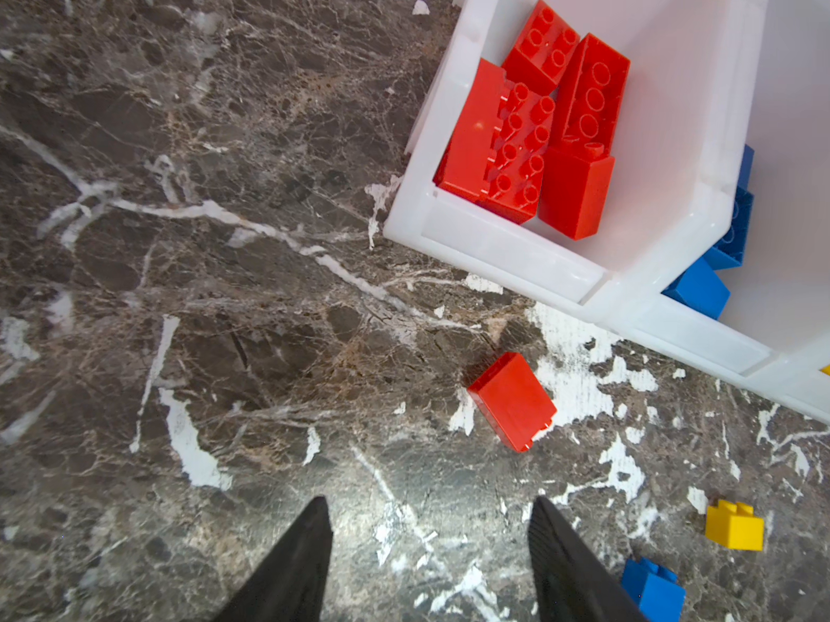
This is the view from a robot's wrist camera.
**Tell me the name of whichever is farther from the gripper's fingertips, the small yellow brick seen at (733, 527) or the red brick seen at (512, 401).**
small yellow brick

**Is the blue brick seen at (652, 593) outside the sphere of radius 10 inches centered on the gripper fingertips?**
No.

